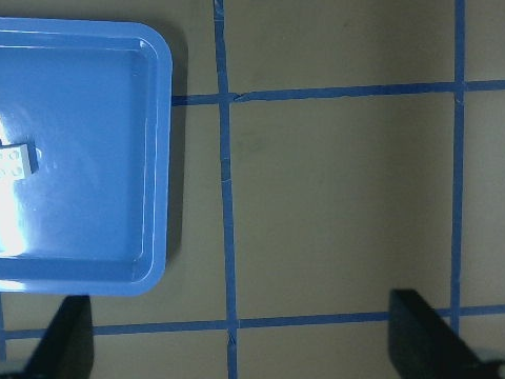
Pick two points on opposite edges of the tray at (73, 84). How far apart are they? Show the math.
True size ≈ 26.5 cm
Opposite edges: (9, 291), (18, 18)
Size in the image = √((18 - 9)² + (291 - 18)²) = 273 px
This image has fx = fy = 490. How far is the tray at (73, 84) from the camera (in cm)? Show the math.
Depth = focal length × true size / size in the image = 490 × 26.5 / 273 = 47.6 cm
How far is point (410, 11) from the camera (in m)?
0.483
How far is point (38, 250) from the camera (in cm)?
50.8
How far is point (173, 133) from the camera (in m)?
0.496
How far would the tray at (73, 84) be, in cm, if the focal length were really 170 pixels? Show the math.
Depth = focal length × true size / size in the image = 170 × 26.5 / 273 = 16.5 cm
